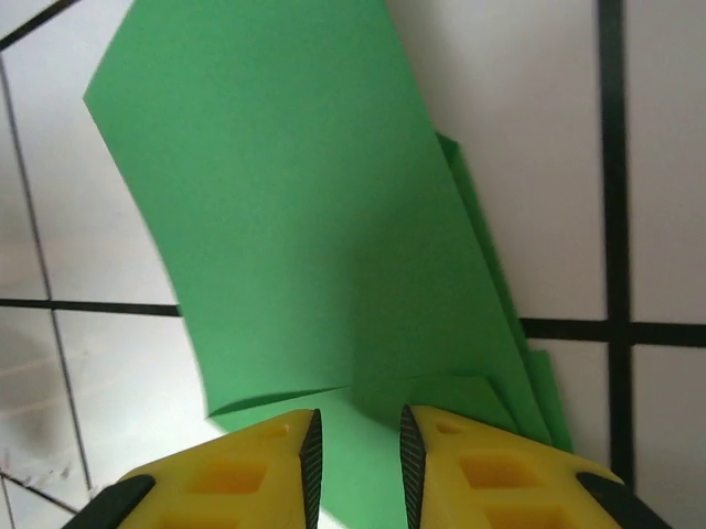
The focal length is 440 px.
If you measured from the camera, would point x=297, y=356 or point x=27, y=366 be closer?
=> Point x=297, y=356
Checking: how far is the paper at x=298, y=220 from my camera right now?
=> ~10.0 cm
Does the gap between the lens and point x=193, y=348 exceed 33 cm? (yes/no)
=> No
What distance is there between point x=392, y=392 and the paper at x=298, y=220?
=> ~4.4 cm
